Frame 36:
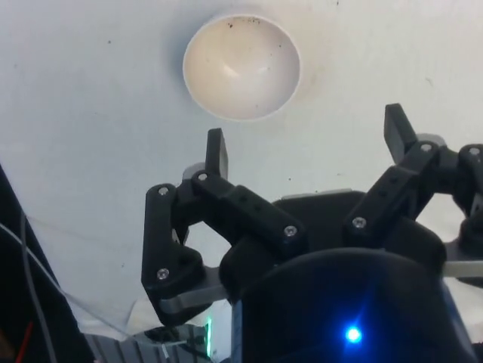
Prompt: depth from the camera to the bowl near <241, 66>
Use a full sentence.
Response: In this image, the depth of the bowl near <241, 66> is roughly 50.3 cm.

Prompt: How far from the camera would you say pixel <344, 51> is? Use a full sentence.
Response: In camera coordinates, pixel <344, 51> has a depth of 49.9 cm.

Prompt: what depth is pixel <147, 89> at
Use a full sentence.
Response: From the viewpoint of this photo, pixel <147, 89> is 53.6 cm away.

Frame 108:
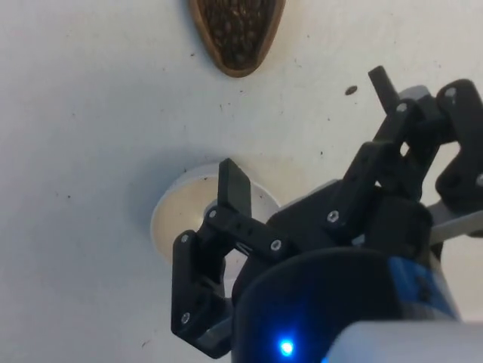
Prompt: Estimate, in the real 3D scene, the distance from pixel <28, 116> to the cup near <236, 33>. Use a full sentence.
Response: Pixel <28, 116> and the cup near <236, 33> sit about 19.3 cm from each other.

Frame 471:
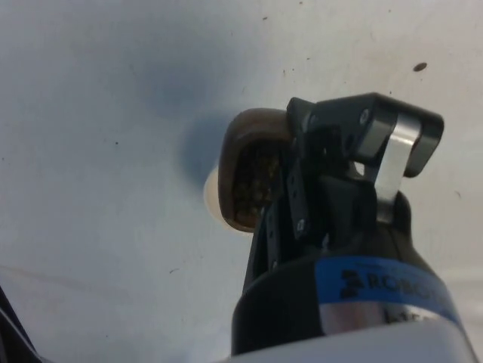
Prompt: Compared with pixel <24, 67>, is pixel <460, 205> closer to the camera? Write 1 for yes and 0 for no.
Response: 0

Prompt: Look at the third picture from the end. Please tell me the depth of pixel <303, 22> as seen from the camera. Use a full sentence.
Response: From the lens, pixel <303, 22> is about 47.7 cm away.

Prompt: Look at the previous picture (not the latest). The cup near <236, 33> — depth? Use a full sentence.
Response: The image puts the cup near <236, 33> at a depth of 35.0 cm.

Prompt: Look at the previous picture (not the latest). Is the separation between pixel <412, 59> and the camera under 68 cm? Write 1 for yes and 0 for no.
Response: 1

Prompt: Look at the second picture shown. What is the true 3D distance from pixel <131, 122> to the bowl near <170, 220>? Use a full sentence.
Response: As the crow flies, pixel <131, 122> to the bowl near <170, 220> is 9.5 cm.

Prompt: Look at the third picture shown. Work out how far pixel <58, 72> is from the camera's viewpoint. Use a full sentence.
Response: Pixel <58, 72> sits 38.3 cm from the camera.

